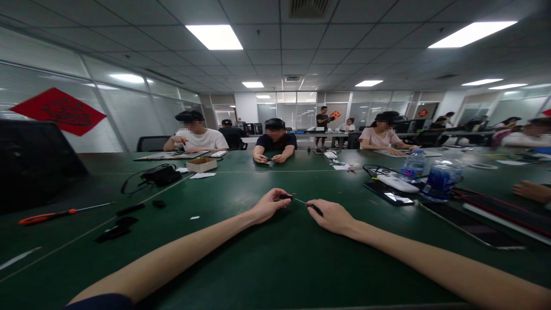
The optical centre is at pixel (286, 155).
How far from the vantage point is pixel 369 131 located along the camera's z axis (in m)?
1.456

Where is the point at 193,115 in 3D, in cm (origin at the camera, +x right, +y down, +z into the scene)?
(-91.6, -53.1, 132.4)

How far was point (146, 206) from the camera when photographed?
0.444 meters

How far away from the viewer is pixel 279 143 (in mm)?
1271

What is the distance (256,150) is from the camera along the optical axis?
1.095 m

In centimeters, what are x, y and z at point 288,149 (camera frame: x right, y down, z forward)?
(2.5, -6.7, 110.3)

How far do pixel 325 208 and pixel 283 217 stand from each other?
12.6cm

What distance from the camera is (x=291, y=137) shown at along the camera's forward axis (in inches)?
51.86

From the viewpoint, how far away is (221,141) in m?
1.517

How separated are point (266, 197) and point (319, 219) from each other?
0.158 m

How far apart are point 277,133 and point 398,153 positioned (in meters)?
1.055

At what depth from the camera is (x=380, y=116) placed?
4.582ft

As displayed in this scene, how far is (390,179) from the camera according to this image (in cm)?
57.5

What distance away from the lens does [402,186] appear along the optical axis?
0.520 metres

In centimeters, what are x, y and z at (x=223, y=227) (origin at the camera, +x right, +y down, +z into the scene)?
(-13.6, 20.7, 29.1)
